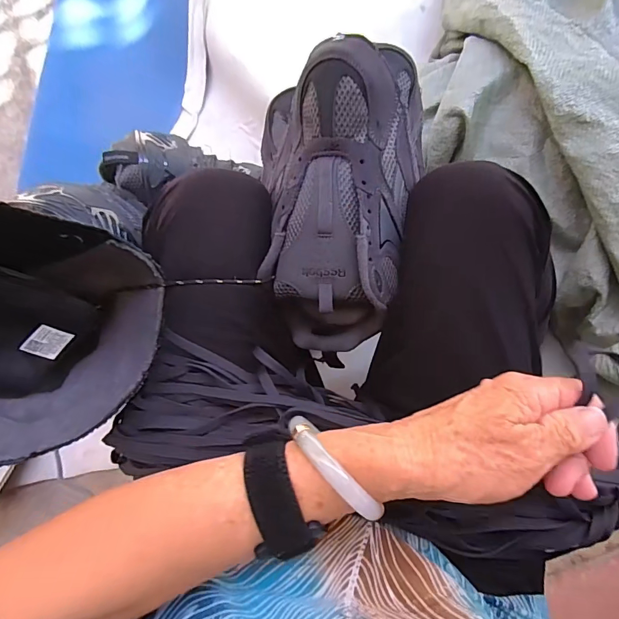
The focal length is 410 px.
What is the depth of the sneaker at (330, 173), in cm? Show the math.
Opposite edges: (346, 33), (336, 353)
Physical size across the line of sight ≈ 27.7 cm
Size in the image = √((346 − 336)² + (353 − 33)²) = 320 px
Depth = focal length × physical size ÷ size in the image = 410 × 27.7 ÷ 320 = 35.5 cm
